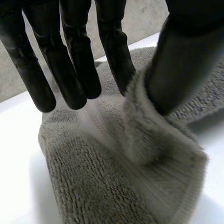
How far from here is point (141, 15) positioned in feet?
2.574

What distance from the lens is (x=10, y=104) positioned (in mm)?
535

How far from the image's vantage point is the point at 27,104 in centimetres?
49.0

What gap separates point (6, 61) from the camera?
0.582m

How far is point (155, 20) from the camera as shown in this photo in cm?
82.5

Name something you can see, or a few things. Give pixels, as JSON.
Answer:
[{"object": "towel", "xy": [109, 190]}]

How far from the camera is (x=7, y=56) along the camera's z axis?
58.0 centimetres
